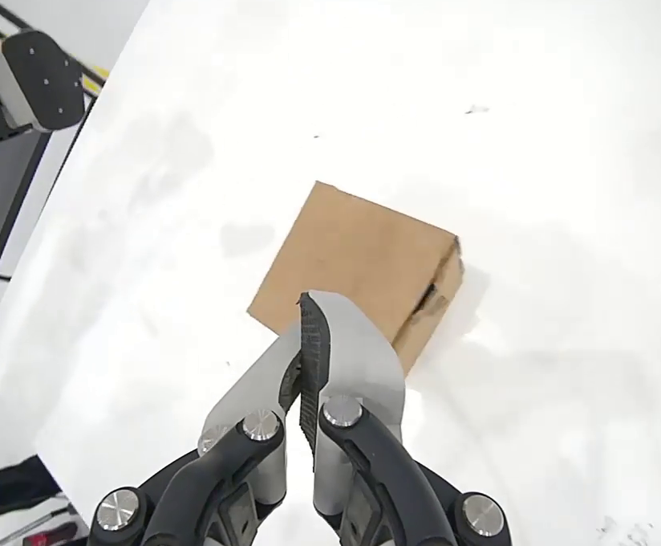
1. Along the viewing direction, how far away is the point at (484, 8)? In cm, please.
28.6cm
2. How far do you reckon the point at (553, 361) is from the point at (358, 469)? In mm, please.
191mm
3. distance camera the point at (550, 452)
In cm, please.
21.1cm
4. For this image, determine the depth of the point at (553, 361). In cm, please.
22.2cm
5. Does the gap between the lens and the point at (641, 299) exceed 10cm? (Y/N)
Y
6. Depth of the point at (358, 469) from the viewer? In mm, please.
75mm
